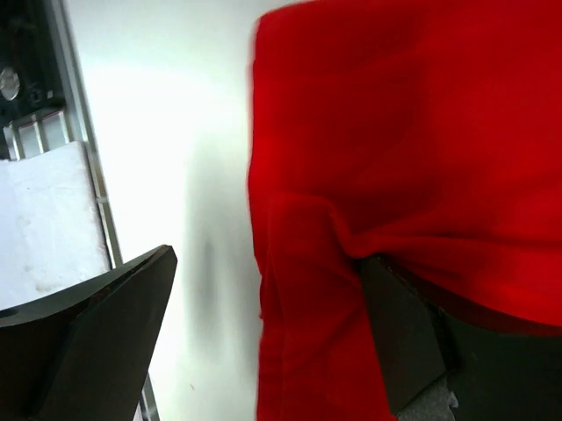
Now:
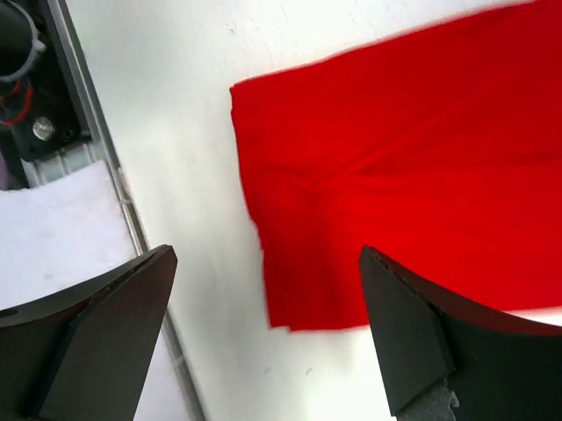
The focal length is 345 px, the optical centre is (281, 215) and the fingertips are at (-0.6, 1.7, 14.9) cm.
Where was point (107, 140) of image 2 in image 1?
[84, 111]
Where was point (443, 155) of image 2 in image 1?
out of view
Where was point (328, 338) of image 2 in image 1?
out of view
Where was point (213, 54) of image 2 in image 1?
out of view
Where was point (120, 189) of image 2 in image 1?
[96, 181]
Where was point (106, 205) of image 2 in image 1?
[80, 201]
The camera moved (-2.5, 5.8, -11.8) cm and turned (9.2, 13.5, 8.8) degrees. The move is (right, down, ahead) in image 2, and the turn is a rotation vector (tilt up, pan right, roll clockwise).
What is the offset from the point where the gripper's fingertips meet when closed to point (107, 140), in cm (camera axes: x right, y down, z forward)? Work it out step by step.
Same point in image 1: (84, 111)
Lens distortion: small
Corrected for the turn = (84, 111) rotated by (-9.2, -13.5, -8.8) degrees = (-47, 198)
Shift in x = -47 − 107 = -154 px
Pixels from centre = -47 − 281 = -328 px
Depth = (focal length × move right − pixels from centre × move ahead) ÷ shift = (345 × (-2.5) − (-328) × (-11.8)) ÷ (-154) = (-862.5 − 3870.4) ÷ (-154) = -4732.9 ÷ (-154) = 30.7 cm
Right of the camera ≈ -15.6 cm
Down from the camera ≈ -6.8 cm
Offset = (right, down, depth) − fingertips = (-15.6, -6.8, 30.7) − (-0.6, 1.7, 14.9) = (-15.0, -8.5, 15.8) cm
Is that point where the fingertips would close? no
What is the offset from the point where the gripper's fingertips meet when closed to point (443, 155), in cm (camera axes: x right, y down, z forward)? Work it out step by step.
Same point in image 1: out of view, so can't triangulate
Depth ≈ 25.2 cm
Right of the camera ≈ 12.0 cm
Down from the camera ≈ -4.4 cm
Offset = (right, down, depth) − fingertips = (12.0, -4.4, 25.2) − (-0.6, 1.7, 14.9) = (12.6, -6.1, 10.3) cm
Is that point where the fingertips would close? no
